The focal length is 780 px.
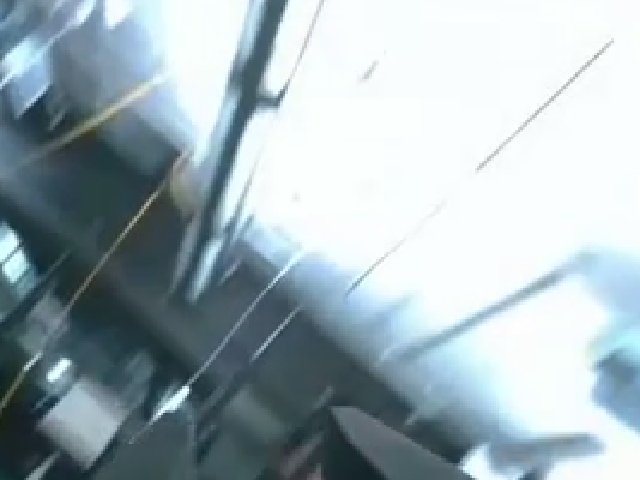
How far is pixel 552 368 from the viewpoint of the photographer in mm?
3276

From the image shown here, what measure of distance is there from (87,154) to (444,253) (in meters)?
2.602

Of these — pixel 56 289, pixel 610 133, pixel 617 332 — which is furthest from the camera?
pixel 56 289

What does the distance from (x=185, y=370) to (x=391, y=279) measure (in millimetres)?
1558

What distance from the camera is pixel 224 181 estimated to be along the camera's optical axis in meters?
3.645

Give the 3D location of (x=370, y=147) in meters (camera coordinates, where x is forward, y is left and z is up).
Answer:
(3.125, -0.181, 0.353)

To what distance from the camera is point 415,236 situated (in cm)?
332.4

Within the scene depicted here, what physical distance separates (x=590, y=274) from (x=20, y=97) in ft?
12.044

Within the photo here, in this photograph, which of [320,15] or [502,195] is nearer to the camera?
[320,15]

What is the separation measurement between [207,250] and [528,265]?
187.8 centimetres

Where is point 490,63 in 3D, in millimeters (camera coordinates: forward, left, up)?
(2504, -499, 526)

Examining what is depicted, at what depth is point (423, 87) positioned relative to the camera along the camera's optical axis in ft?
8.916

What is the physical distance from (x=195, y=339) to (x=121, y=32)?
5.933 feet

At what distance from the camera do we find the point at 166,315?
4.653m

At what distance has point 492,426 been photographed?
3.919 m

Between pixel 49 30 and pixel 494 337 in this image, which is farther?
pixel 49 30

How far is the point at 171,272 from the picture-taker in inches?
186.95

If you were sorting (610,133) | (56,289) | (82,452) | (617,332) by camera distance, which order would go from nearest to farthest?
(610,133)
(617,332)
(82,452)
(56,289)

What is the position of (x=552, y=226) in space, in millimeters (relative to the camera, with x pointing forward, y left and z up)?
(2789, -770, 37)

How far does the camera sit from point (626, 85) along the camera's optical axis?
2199 millimetres

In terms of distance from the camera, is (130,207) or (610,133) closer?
(610,133)

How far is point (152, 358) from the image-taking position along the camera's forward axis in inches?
179.89

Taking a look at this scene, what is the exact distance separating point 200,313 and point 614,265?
2.597 m
